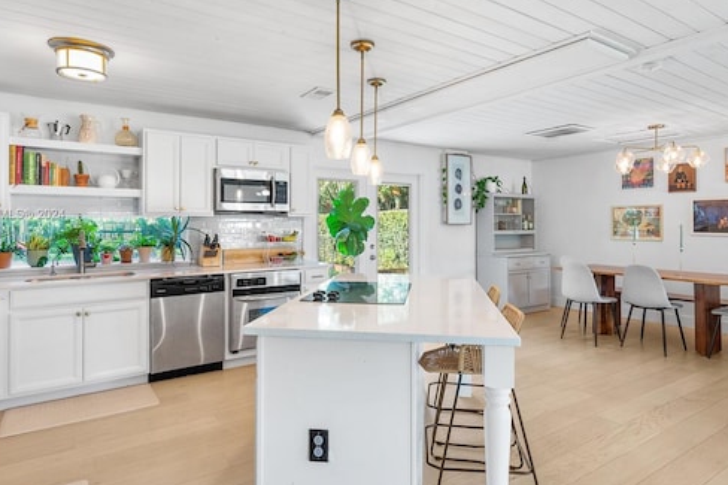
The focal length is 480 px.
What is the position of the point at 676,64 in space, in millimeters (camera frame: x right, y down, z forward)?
(2057, -1174, 3128)

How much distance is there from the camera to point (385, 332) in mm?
1818

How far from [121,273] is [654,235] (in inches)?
243

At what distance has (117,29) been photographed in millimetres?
2510

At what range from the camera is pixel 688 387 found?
387cm

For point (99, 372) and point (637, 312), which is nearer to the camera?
point (99, 372)

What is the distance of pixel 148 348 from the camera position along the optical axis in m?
3.89

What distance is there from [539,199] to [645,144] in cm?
180

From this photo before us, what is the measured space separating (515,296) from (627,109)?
3.11m

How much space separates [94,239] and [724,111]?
19.0 ft

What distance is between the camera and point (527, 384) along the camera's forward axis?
391 cm

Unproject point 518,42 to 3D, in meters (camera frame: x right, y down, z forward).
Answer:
(0.89, -1.15, 2.70)

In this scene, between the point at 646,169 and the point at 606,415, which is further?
the point at 646,169

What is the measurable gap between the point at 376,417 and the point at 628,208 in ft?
19.1

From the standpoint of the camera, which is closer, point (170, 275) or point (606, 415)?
point (606, 415)

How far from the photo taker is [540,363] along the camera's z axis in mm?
4477

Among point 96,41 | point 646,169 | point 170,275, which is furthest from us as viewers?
point 646,169

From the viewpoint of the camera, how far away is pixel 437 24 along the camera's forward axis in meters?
2.46

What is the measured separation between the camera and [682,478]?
2.54 meters

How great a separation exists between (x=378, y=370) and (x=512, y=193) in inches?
235

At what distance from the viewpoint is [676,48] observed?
2.70 metres

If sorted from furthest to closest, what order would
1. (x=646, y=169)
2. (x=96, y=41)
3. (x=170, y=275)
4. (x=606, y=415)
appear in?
(x=646, y=169) > (x=170, y=275) > (x=606, y=415) > (x=96, y=41)

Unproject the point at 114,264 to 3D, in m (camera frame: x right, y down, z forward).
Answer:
(-2.22, 0.19, 4.21)
